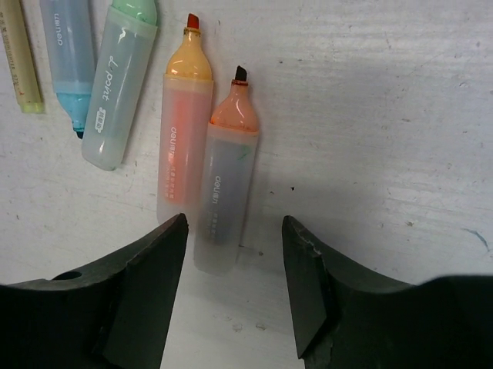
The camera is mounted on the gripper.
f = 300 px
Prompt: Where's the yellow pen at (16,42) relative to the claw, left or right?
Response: Left.

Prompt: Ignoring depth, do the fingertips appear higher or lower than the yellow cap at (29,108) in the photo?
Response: Lower.

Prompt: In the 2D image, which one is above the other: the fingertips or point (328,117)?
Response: Point (328,117).

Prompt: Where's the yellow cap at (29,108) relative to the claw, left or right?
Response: Left.

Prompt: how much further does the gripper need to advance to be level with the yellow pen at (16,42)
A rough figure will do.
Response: 8 cm.

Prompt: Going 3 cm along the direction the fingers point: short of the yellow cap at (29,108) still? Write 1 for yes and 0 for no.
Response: 1

